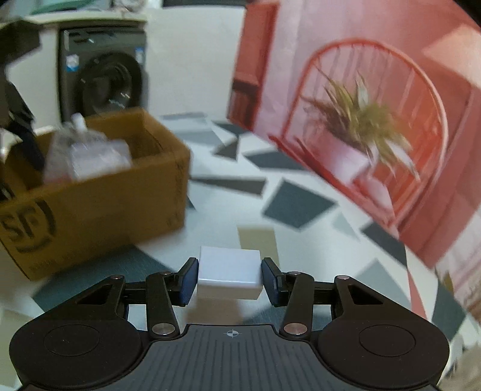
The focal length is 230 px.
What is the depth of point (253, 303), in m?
0.210
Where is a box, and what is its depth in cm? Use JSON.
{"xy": [99, 204], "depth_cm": 17.7}
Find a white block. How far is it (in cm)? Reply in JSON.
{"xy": [228, 271], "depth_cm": 12.6}
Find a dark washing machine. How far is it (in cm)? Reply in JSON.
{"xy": [102, 78], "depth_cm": 98.2}
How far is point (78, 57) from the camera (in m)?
0.713
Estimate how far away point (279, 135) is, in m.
0.644
